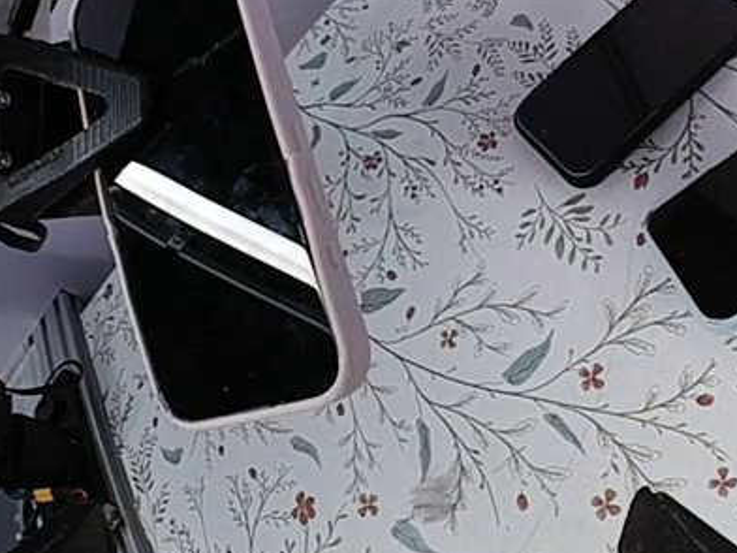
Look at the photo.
[request] How far away does pixel (23, 439) sit from the point where this was shot in inches? No need to be exact. Answer in a sentence.
[reply] It's about 18 inches away.
[request] Judging from the image, how far is pixel (119, 32) from pixel (647, 465) in inches? No need to be exact. Tell me briefly.
[reply] Straight line: 11 inches.
[request] In the actual world, pixel (540, 70) is how far from pixel (215, 27) in inches? No need to be exact. Tell me briefly.
[reply] Around 11 inches, point to point.
[request] How far apart, point to point, are pixel (23, 439) and pixel (147, 269) in inches? No need to be exact. Tell me briefly.
[reply] Roughly 15 inches in a straight line.
